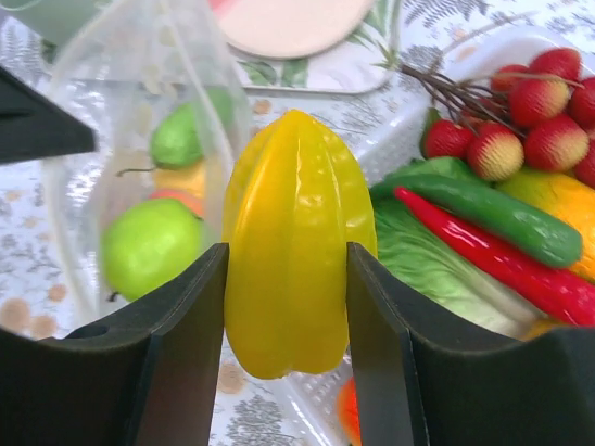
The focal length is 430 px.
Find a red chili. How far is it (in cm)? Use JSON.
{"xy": [562, 294], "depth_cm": 26.5}
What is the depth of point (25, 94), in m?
0.217
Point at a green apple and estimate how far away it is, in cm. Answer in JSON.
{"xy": [152, 242], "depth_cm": 27.8}
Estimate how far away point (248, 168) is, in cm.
14.6
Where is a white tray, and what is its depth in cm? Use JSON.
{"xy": [306, 397], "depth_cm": 30.4}
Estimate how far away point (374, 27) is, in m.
0.483
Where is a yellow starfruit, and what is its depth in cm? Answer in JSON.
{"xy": [296, 204], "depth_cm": 13.2}
